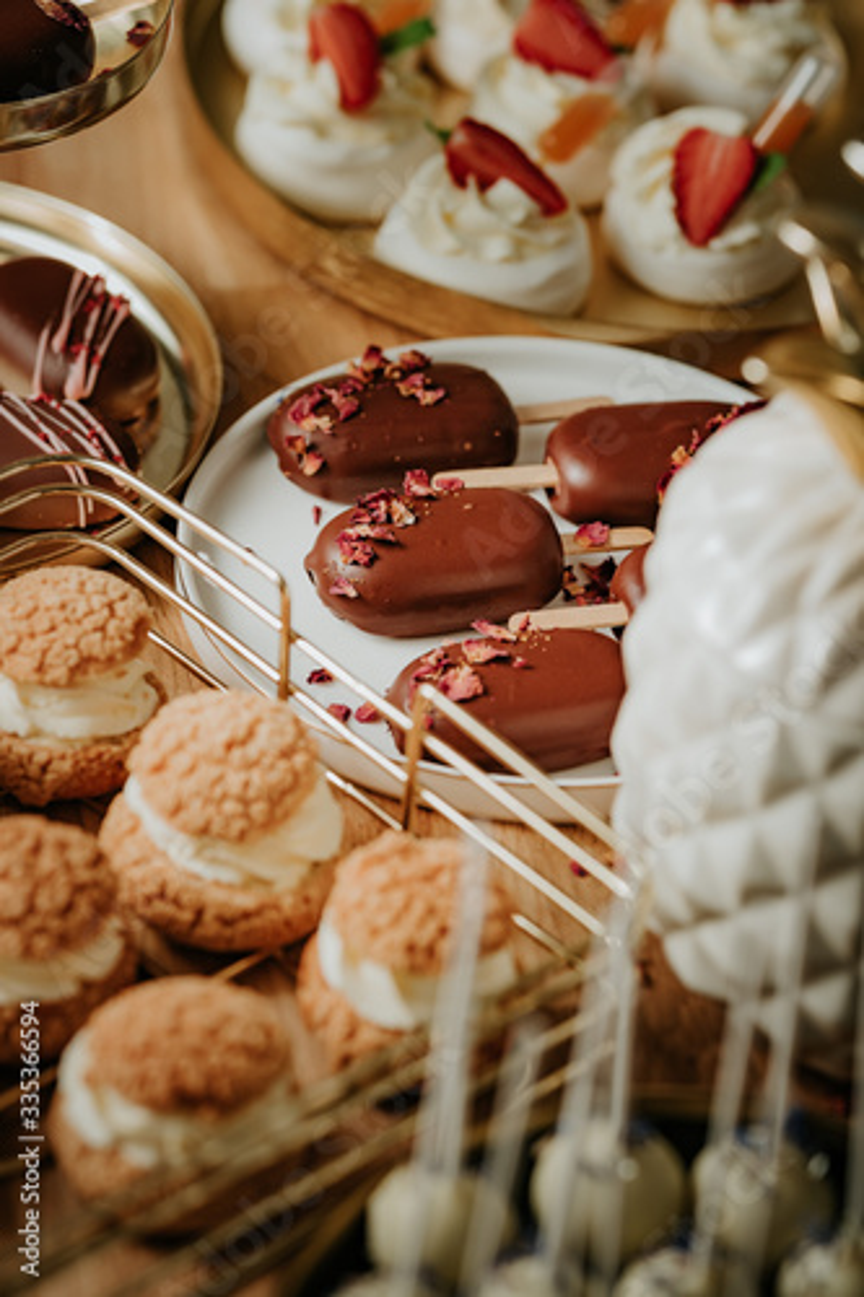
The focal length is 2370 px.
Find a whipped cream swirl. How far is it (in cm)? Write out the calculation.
Location: (162, 1129)
Endpoints: (63, 1103), (284, 1129)
Apparent span = √((284 - 63)² + (1129 - 1103)²) = 223 px
True span ≈ 4.8 cm
Depth = focal length × true span / apparent span = 2370 × 4.8 / 223 = 51.0 cm
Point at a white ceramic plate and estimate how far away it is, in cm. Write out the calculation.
Location: (291, 535)
Endpoints: (224, 680), (624, 348)
Apparent span = √((624 - 224)² + (680 - 348)²) = 520 px
True span ≈ 17.2 cm
Depth = focal length × true span / apparent span = 2370 × 17.2 / 520 = 78.4 cm
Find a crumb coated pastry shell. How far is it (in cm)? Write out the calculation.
Location: (172, 1077)
Endpoints: (79, 1194), (245, 989)
Apparent span = √((245 - 79)² + (1194 - 989)²) = 264 px
True span ≈ 5.8 cm
Depth = focal length × true span / apparent span = 2370 × 5.8 / 264 = 52.1 cm
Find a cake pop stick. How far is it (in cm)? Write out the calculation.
Location: (434, 1171)
Endpoints: (413, 1285), (476, 849)
Apparent span = √((476 - 413)² + (1285 - 849)²) = 441 px
True span ≈ 9.1 cm
Depth = focal length × true span / apparent span = 2370 × 9.1 / 441 = 48.9 cm
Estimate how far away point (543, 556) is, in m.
0.74
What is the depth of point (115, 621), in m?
0.62
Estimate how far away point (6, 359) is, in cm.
78.3
